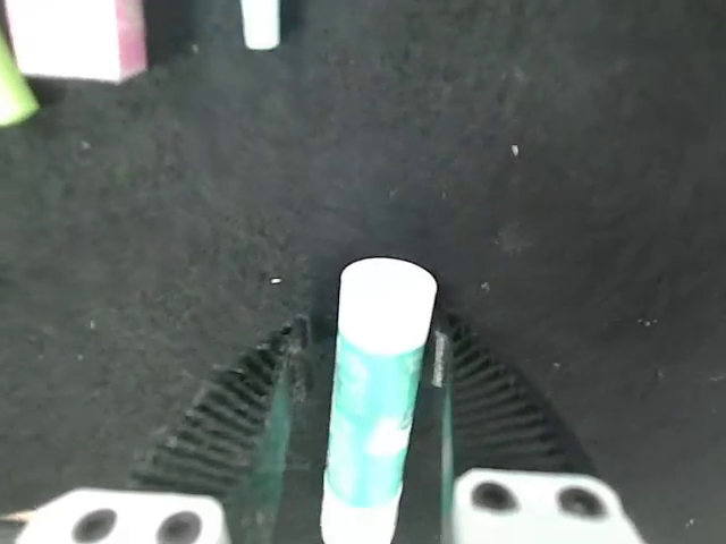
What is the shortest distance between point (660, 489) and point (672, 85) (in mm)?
111

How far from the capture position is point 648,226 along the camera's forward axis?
112 mm

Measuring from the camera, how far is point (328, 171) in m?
0.109

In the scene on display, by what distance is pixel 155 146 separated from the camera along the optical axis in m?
0.108

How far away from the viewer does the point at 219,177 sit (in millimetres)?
111

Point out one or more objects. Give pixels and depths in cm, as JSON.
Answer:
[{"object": "eraser", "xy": [75, 39], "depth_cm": 8.3}]

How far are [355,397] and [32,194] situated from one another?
85mm

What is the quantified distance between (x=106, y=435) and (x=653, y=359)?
146mm

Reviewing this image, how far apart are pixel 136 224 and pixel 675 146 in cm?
11.6

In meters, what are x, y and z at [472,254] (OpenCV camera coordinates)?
(0.026, -0.003, 0.116)

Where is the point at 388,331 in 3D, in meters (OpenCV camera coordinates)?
(0.007, 0.014, 0.108)

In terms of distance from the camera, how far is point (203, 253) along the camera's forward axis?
0.389ft

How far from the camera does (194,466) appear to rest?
0.281 feet

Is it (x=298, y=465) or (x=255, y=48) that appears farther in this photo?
(x=298, y=465)

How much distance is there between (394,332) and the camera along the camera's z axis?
10.8 centimetres

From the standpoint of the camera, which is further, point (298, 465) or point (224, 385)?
point (298, 465)

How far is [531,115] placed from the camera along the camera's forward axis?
10.3 centimetres
